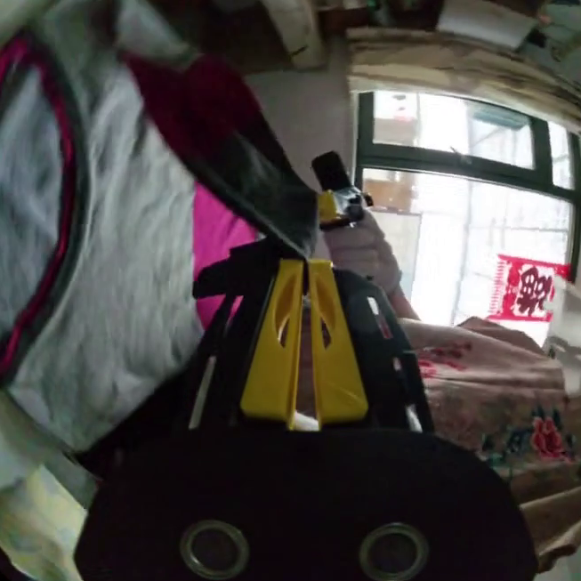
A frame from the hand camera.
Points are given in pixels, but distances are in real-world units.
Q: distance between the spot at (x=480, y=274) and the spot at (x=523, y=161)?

~34.8 inches

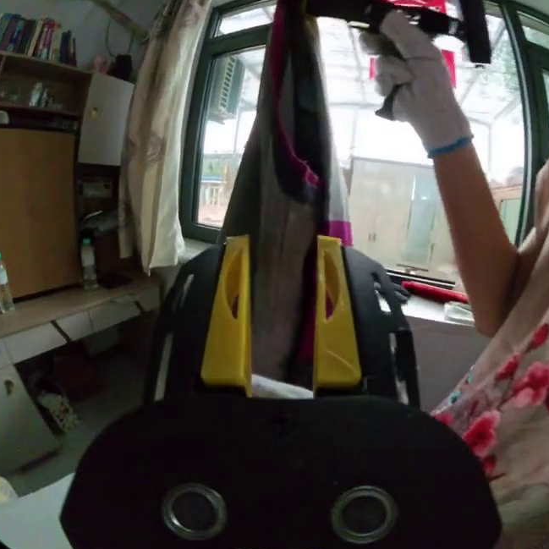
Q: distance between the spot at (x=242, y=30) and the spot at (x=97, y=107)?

~40.2 inches

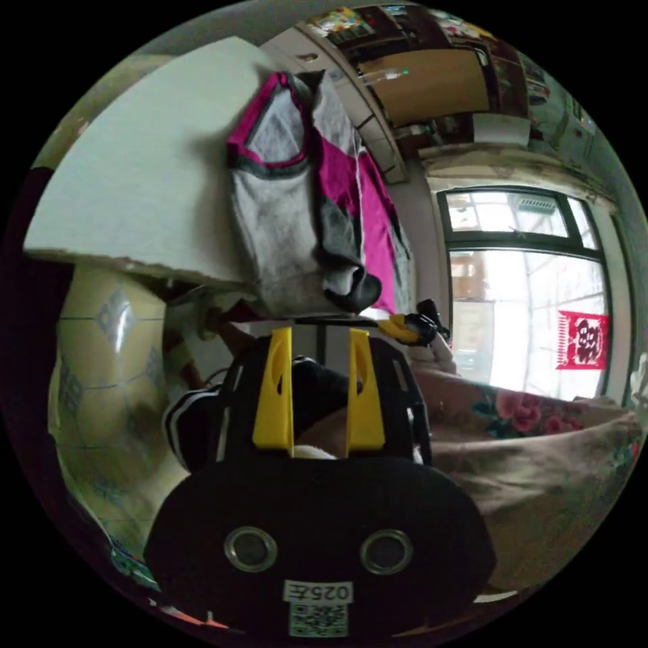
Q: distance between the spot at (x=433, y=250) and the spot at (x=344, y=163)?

~40.9 inches

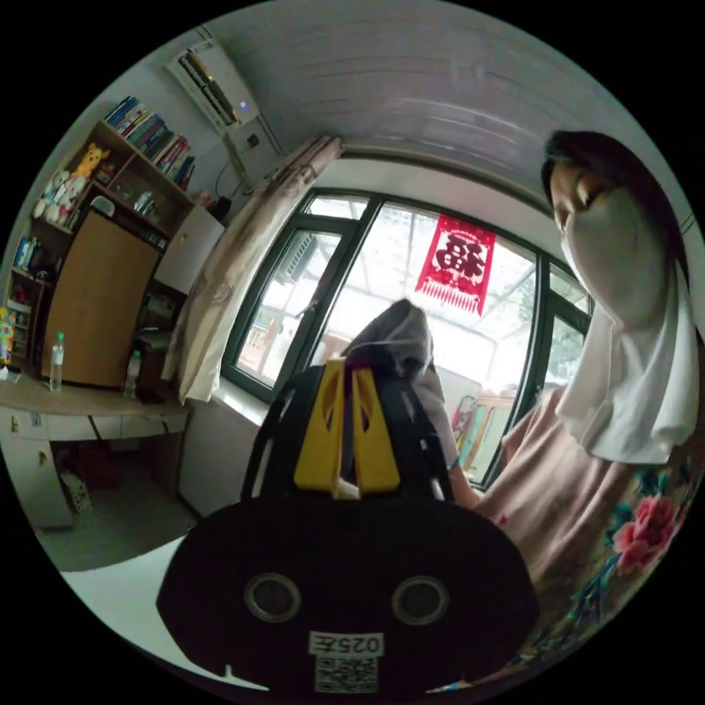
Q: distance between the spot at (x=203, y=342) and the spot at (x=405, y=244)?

~56.1 inches

